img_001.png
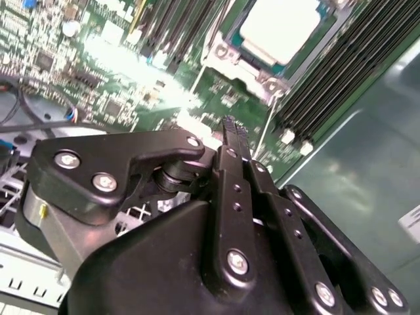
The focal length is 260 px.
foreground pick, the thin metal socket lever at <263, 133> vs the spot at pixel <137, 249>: The spot at pixel <137, 249>.
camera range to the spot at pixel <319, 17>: 174 mm.
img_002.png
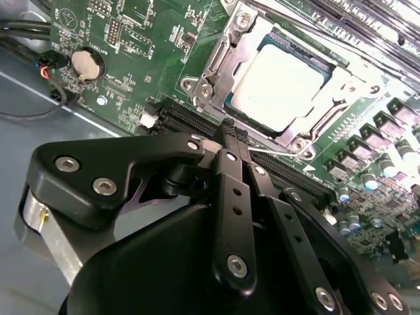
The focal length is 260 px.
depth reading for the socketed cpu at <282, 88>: 148 mm.
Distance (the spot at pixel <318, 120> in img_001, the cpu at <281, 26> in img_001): 82 mm.
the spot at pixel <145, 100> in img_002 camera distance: 184 mm.
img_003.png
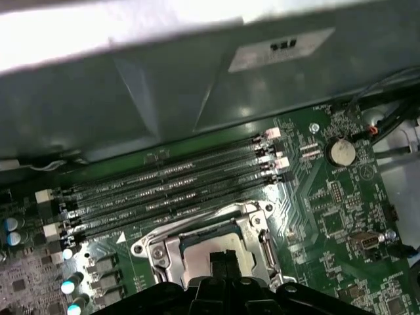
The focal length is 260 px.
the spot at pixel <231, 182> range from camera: 183 mm.
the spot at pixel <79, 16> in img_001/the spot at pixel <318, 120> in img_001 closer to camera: The spot at pixel <79, 16> in img_001.
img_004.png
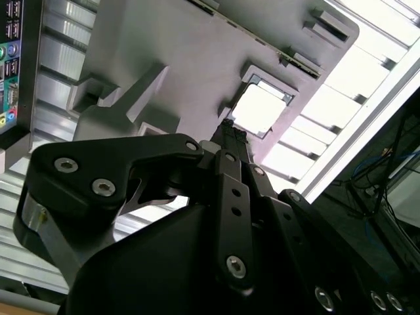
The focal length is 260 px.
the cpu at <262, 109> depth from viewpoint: 258 mm.
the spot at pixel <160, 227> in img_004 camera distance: 73 mm.
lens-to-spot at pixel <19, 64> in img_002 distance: 203 mm.
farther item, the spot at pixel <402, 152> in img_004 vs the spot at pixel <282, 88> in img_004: The spot at pixel <402, 152> in img_004.
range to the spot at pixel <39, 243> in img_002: 76 mm.
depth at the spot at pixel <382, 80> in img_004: 260 mm.
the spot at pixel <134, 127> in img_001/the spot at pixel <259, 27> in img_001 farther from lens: The spot at pixel <134, 127> in img_001.
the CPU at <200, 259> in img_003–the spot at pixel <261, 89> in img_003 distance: 114 mm.
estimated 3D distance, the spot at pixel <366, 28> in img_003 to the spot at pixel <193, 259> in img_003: 150 mm.
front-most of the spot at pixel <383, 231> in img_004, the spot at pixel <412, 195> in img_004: The spot at pixel <383, 231> in img_004.
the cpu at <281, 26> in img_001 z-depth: 174 mm.
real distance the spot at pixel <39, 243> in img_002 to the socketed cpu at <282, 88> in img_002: 133 mm.
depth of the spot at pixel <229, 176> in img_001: 98 mm.
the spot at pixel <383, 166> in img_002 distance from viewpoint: 164 mm.
